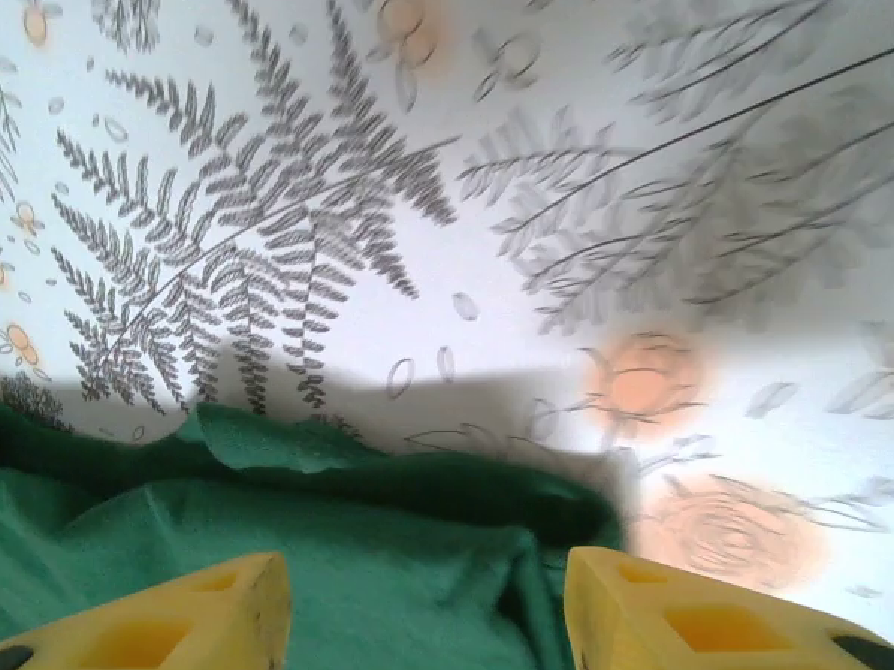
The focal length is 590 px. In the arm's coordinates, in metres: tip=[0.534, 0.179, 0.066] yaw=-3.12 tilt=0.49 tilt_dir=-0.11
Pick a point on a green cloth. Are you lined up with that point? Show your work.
Green cloth: at (426, 557)
Where the gripper would land: (521, 441)
Offset right in the image ≈ -0.012 m
Offset up in the image ≈ -0.021 m
Image right, in the arm's axes = (cos(yaw), sin(yaw)) = (cos(-3.12), sin(-3.12)) = (-1.000, -0.022)
Image up, in the arm's axes = (-sin(yaw), cos(yaw)) = (0.022, -1.000)
Move = offset right × image right + offset up × image up = -0.012 × (-1.000, -0.022) + (-0.021) × (0.022, -1.000) = (0.012, 0.021) m
Target = tip + move = (0.534, 0.179) + (0.012, 0.021) = (0.546, 0.200) m
Length of the move = √(0.012² + 0.021²) = 0.024 m
Lined up (within 0.02 m)? 0.024 ≥ 0.02, so no
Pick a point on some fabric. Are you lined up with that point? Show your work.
Fabric: at (543, 231)
Where the gripper would land: (521, 441)
Offset right in the image ≈ 0.003 m
Offset up in the image ≈ 0.048 m
Image right, in the arm's axes = (cos(yaw), sin(yaw)) = (cos(-3.12), sin(-3.12)) = (-1.000, -0.022)
Image up, in the arm's axes = (-sin(yaw), cos(yaw)) = (0.022, -1.000)
Move = offset right × image right + offset up × image up = 0.003 × (-1.000, -0.022) + 0.048 × (0.022, -1.000) = (-0.002, -0.048) m
Target = tip + move = (0.534, 0.179) + (-0.002, -0.048) = (0.532, 0.131) m
Length of the move = √((-0.002)² + (-0.048)²) = 0.048 m
Lined up (within 0.02 m)? 0.048 ≥ 0.02, so no
